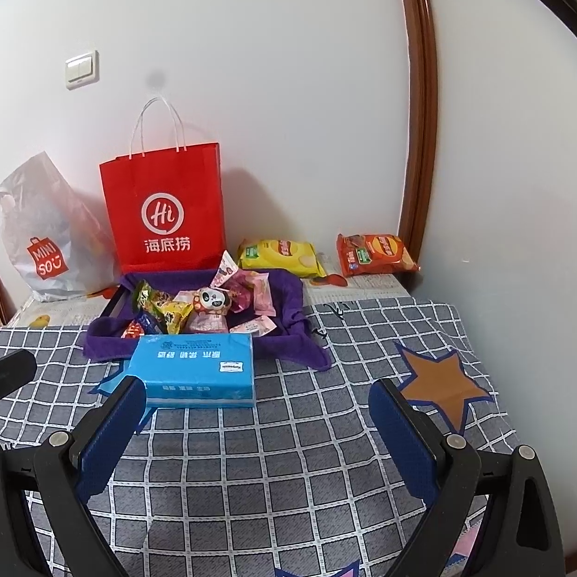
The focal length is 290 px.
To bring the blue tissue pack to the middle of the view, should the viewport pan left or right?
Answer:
left
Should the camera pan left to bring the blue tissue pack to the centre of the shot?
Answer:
yes
